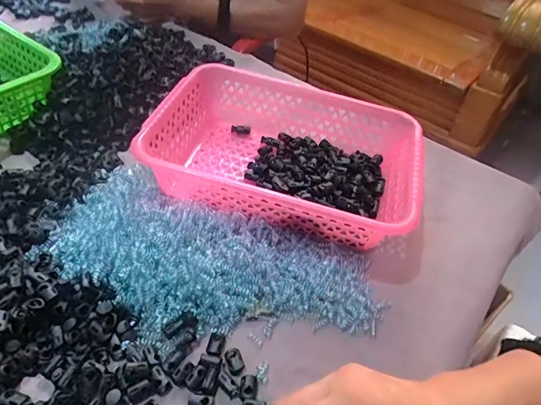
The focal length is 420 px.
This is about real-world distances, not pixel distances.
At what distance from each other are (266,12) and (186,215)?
0.62 m

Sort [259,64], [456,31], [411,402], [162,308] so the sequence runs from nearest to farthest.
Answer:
[411,402]
[162,308]
[259,64]
[456,31]

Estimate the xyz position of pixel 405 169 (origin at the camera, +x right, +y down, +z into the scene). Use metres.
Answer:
(0.159, -0.038, 0.490)

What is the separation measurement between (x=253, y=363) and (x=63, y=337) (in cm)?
16.4

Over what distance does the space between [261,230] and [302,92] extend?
0.682 ft

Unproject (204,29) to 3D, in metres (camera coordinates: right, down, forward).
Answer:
(-0.141, -0.370, 0.884)

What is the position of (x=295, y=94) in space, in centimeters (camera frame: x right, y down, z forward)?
(3.4, -14.6, 56.2)

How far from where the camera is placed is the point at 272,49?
107.0 centimetres

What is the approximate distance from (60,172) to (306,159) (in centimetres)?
30.3

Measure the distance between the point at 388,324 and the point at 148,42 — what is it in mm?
571

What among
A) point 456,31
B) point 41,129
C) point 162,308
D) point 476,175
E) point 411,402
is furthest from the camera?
point 456,31

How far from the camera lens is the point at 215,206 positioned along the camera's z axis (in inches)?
18.73

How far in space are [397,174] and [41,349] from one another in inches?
16.28

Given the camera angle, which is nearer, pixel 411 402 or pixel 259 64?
pixel 411 402

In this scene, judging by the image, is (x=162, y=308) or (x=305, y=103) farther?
(x=305, y=103)

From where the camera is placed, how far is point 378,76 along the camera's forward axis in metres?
1.42

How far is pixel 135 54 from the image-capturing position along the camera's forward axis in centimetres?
64.2

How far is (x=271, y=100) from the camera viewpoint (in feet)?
1.89

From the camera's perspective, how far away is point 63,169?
0.50 m

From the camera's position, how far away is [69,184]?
49.0cm

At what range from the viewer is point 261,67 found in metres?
0.77

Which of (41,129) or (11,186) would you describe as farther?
(41,129)

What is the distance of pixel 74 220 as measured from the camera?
1.433 ft
